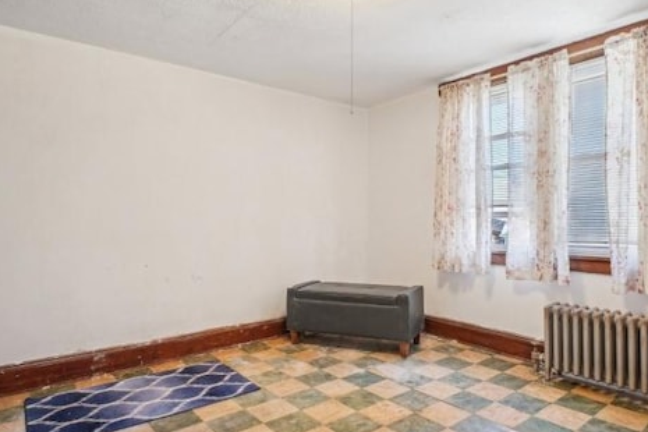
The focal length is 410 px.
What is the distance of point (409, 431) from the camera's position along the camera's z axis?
217cm

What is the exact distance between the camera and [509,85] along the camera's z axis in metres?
3.37

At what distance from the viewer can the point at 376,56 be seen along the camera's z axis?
11.3ft

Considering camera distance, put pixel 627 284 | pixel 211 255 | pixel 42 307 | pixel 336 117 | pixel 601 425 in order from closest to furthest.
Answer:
pixel 601 425, pixel 627 284, pixel 42 307, pixel 211 255, pixel 336 117

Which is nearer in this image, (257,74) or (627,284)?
(627,284)

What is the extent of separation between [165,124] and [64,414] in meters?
2.29

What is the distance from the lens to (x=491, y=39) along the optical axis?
308 centimetres

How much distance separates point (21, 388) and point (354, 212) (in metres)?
3.30

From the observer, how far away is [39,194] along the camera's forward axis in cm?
324

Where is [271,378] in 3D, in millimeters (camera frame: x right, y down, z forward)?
(-388, 1225, 3073)

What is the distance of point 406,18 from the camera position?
111 inches

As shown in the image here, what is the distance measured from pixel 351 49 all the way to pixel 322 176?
1.59 meters

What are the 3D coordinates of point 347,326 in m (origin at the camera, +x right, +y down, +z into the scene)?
(0.23, 1.02, 3.69)

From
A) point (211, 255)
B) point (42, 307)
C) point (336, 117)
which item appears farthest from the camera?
point (336, 117)

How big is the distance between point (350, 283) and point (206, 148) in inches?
76.7

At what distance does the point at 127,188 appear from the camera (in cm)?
356

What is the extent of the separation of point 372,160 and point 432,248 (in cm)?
138

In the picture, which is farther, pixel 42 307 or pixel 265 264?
pixel 265 264

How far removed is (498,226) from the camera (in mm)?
3568

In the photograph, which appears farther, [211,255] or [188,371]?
[211,255]

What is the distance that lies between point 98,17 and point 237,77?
127 cm

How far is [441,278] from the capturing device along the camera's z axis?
4.03m

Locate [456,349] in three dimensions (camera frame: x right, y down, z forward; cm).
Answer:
(122, 123, 359)
